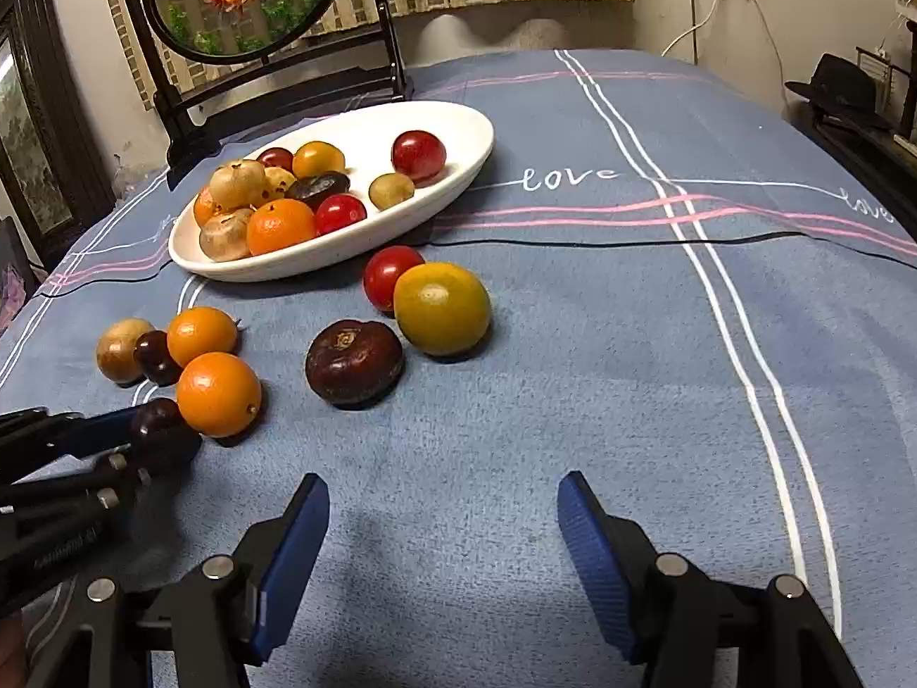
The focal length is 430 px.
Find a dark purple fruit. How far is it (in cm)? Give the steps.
Location: (355, 360)
Opposite edges: (305, 362), (403, 362)
Apparent size = 403 - 305 = 98 px
Physical size: about 4.1 cm
Depth = focal length * physical size / apparent size = 430 * 4.1 / 98 = 18.0 cm
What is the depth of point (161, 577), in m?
0.134
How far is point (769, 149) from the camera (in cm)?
25.3
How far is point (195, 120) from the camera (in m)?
1.075
